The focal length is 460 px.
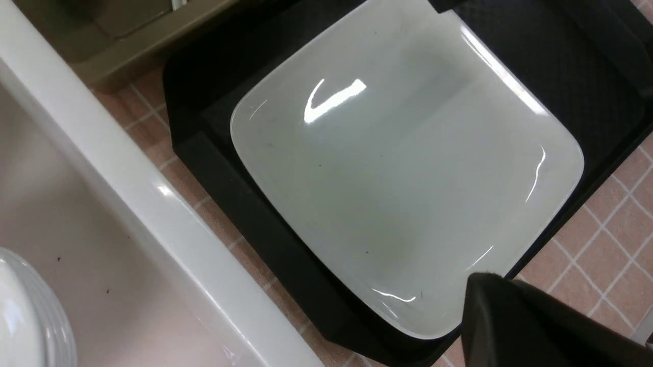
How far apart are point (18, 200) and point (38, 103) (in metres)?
0.14

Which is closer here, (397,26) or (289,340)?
(289,340)

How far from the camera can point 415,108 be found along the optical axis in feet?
1.29

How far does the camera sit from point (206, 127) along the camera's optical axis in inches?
13.75

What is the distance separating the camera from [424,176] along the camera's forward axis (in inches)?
14.95

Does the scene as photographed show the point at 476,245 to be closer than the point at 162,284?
No

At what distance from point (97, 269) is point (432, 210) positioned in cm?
25.2

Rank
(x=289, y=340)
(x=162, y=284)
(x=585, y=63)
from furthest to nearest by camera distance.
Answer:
1. (x=585, y=63)
2. (x=162, y=284)
3. (x=289, y=340)

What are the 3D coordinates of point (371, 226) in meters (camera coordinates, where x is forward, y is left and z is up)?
(0.359, -0.034, -0.029)

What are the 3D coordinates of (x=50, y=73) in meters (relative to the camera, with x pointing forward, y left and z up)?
(0.203, 0.122, 0.051)

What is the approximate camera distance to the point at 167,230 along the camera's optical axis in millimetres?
199

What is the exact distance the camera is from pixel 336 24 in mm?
391

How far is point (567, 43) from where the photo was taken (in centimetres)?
45.1

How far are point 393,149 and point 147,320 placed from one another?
8.84 inches

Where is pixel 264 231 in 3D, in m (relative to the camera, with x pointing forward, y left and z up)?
(0.321, 0.045, -0.029)

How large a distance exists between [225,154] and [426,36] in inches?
8.27

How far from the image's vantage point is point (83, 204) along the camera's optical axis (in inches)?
12.72

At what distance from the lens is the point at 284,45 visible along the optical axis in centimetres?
38.4

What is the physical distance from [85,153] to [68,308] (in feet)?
0.52

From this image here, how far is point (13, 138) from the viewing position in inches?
12.71

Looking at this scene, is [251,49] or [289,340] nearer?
[289,340]

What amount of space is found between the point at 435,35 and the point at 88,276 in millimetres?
340

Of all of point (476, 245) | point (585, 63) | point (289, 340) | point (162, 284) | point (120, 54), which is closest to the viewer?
point (289, 340)
